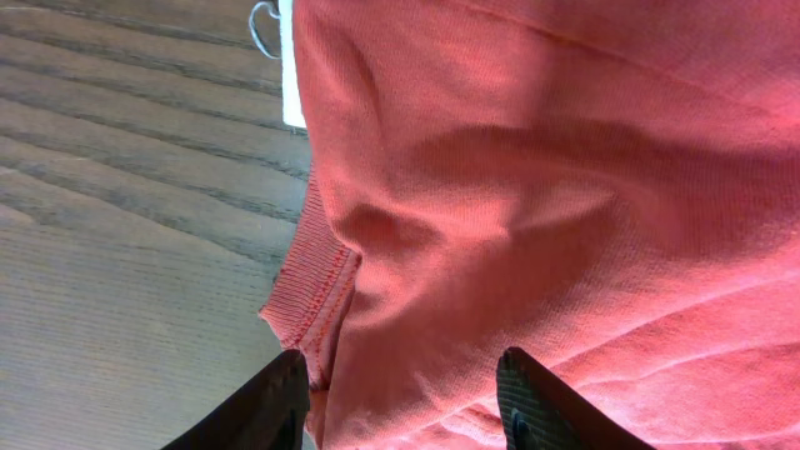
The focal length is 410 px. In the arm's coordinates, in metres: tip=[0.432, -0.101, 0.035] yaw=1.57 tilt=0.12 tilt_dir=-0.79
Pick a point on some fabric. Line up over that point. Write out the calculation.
Fabric: pixel (551, 213)
Where the gripper would land: (408, 284)
Offset right in the picture ≈ 0.036 m
Offset up in the picture ≈ 0.029 m
Picture right, in the arm's axes = (cos(yaw), sin(yaw)) = (cos(1.57), sin(1.57)) = (0.001, 1.000)
Picture up, in the arm's axes = (-sin(yaw), cos(yaw)) = (-1.000, 0.001)
Move = offset right × picture right + offset up × picture up = 0.036 × (0.001, 1.000) + 0.029 × (-1.000, 0.001) = (-0.029, 0.036) m
New position = tip + move = (0.432, -0.101) + (-0.029, 0.036) = (0.403, -0.065) m
Length of the move = √((-0.029)² + 0.036²) = 0.046 m
Already lined up (within 0.02 m)? 0.046 ≥ 0.02, so no
